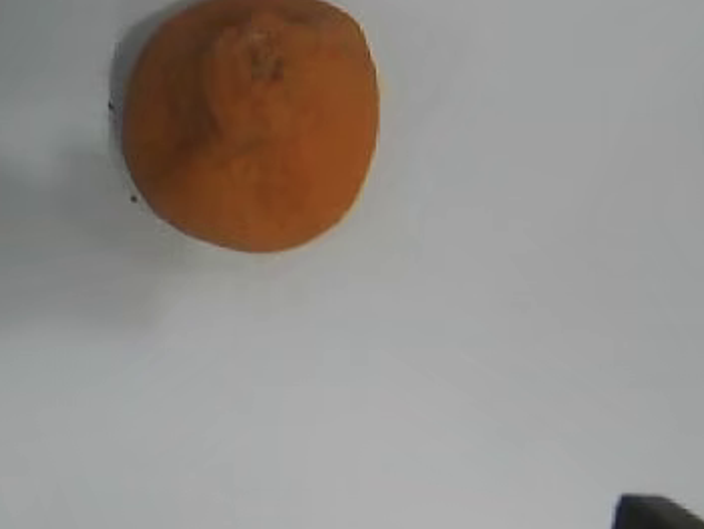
Q: How much larger is the depth of point (479,367) than that of point (232,57)? In mm, please. Tell me briefly.
A: Roughly 55 mm farther from the camera.
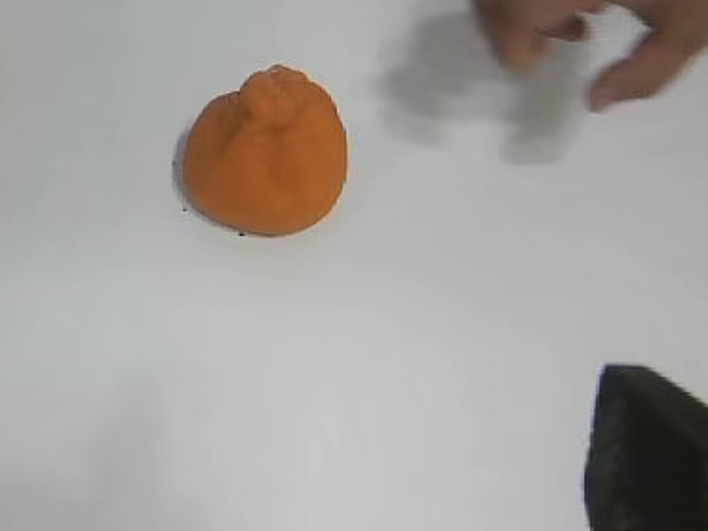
Q: How much larger is the depth of point (535,77) than that of point (678,364)? In mm, please. Tell me briefly.
A: Roughly 122 mm farther from the camera.
